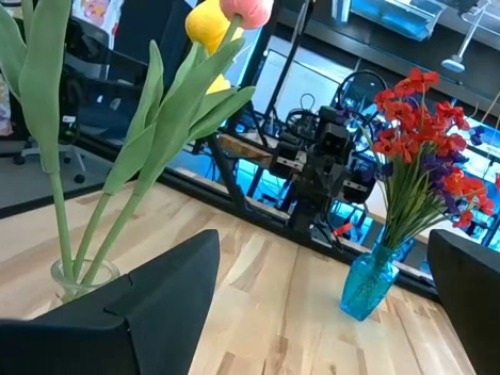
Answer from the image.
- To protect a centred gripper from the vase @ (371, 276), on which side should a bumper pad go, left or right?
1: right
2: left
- 1
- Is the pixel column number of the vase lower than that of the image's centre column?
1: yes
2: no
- 2
